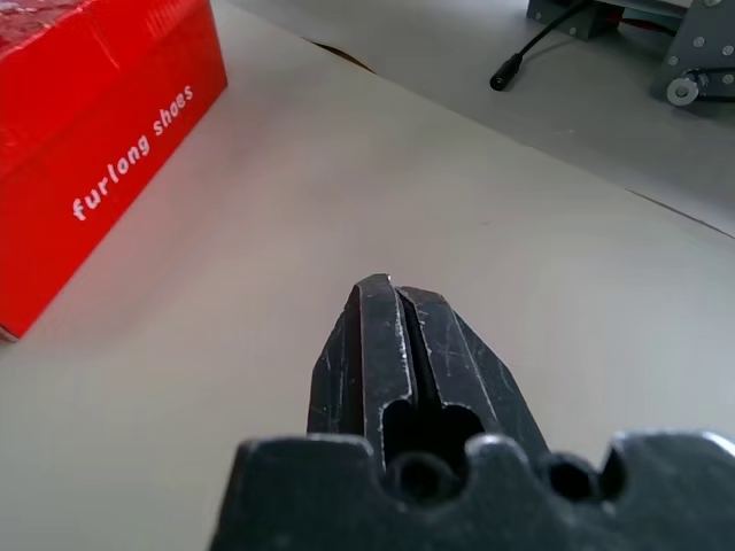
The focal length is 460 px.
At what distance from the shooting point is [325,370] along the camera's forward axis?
73 millimetres

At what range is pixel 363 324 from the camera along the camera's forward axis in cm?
7.5

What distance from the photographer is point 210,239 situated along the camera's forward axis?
0.702 feet

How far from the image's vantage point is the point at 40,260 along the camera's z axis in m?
0.184

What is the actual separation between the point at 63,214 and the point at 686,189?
0.977 ft

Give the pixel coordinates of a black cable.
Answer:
[505,74]

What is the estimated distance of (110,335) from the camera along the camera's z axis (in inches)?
7.09

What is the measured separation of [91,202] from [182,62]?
0.098 m

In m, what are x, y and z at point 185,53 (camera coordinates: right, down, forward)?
(-0.098, -0.124, 0.250)

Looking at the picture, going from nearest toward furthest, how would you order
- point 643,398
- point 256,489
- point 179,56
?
point 256,489, point 643,398, point 179,56

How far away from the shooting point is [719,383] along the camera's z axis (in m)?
0.161

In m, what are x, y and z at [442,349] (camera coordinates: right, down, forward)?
(0.013, 0.012, 0.072)

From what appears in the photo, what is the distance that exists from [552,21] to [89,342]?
0.367 m

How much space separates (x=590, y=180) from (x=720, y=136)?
0.313ft

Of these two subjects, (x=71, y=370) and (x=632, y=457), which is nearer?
(x=632, y=457)

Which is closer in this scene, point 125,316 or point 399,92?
point 125,316

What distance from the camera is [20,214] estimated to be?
171mm

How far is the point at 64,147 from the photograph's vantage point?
0.608 ft
